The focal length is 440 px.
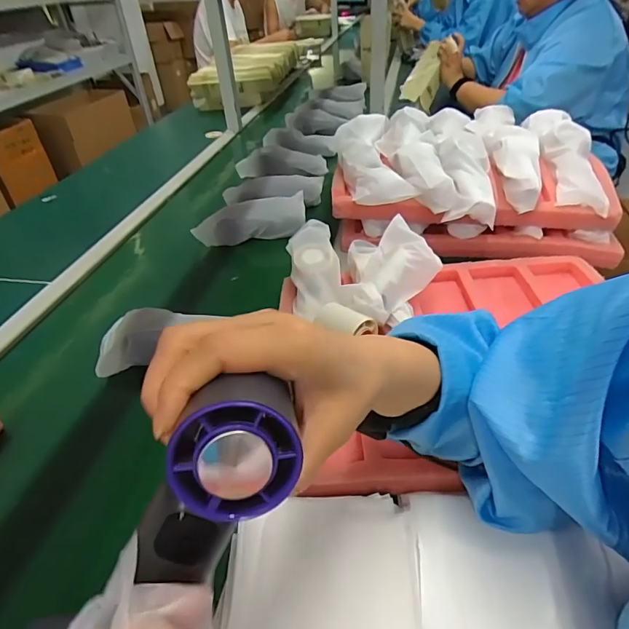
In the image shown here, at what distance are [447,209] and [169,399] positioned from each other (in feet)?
1.775

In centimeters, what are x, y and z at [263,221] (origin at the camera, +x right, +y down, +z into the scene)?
(-8.7, -16.0, 75.7)

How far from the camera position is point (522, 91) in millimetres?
1131

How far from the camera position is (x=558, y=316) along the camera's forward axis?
0.299 m

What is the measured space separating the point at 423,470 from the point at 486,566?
91 millimetres

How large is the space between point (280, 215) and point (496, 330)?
49.8 cm

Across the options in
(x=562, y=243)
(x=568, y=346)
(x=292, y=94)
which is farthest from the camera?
(x=292, y=94)

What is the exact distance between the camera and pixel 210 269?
2.565ft

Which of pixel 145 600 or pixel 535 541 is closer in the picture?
pixel 145 600

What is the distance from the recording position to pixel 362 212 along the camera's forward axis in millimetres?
665

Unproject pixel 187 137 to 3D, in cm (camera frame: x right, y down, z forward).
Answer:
(-38.3, -53.2, 131.9)

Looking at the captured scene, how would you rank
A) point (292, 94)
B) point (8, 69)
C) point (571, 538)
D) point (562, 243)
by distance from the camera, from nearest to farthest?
point (571, 538)
point (562, 243)
point (292, 94)
point (8, 69)

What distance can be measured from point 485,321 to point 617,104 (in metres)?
1.212

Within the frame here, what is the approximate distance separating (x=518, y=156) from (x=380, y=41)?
103.5 cm

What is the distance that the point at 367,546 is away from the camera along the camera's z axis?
0.328 metres

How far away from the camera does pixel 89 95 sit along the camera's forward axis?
2.315 metres

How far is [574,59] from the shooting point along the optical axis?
3.574ft

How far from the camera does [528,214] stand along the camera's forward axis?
64.6 centimetres

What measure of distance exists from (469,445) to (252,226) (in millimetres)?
543

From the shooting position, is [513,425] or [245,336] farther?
[513,425]

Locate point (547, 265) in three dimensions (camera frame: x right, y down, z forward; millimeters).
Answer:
(331, -70, 621)

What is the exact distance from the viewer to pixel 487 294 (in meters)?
0.597

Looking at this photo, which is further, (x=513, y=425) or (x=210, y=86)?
(x=210, y=86)
